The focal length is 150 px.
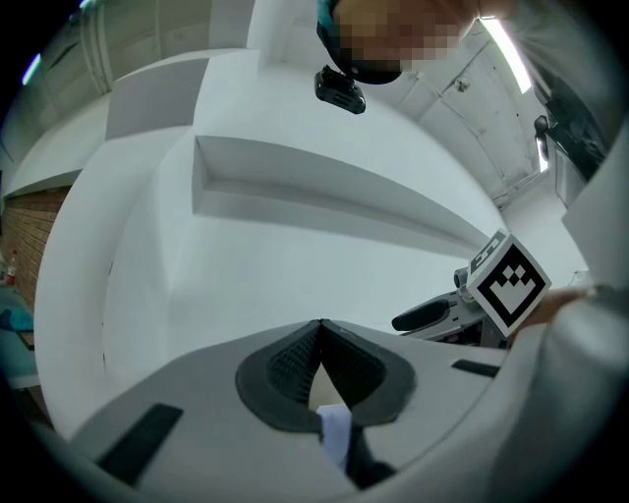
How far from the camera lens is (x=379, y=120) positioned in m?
0.67

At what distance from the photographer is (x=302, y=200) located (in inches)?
19.31

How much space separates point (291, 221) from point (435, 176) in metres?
0.82

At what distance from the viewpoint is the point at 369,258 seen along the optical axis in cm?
50.1

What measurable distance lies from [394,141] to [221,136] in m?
0.75

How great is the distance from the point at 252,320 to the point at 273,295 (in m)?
0.08

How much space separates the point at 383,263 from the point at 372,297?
5.31 inches

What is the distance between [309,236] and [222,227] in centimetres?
25.6

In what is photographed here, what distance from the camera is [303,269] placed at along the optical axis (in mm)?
416

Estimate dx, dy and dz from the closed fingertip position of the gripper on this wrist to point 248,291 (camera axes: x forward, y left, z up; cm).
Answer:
(24.1, 18.2, -5.1)

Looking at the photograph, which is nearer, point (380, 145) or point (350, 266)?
point (350, 266)

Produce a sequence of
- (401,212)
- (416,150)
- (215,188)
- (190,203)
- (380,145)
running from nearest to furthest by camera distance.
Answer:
(190,203) < (215,188) < (380,145) < (401,212) < (416,150)

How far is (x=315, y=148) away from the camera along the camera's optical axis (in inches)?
14.48

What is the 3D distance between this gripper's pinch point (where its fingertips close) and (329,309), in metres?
0.31

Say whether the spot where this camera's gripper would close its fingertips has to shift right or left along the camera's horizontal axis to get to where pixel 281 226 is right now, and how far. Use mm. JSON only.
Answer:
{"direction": "left", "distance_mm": 114}

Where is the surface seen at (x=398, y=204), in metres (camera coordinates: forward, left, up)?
(0.560, -0.340, 0.190)

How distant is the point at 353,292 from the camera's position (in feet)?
1.45

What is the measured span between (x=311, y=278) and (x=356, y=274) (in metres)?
0.15

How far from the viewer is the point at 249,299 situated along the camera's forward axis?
0.34 m

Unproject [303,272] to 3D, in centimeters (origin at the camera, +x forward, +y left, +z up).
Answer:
(41.3, 3.8, -6.3)

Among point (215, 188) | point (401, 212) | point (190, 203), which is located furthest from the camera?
point (401, 212)

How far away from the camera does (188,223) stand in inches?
13.28

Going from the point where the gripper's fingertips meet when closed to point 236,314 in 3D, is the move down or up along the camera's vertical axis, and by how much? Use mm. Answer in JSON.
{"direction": "down", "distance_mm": 106}

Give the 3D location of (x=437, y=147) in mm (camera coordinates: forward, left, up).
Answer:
(1011, -1155, 982)

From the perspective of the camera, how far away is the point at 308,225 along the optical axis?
0.47m

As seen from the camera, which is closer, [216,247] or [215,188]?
[216,247]

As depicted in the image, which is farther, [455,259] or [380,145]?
[455,259]
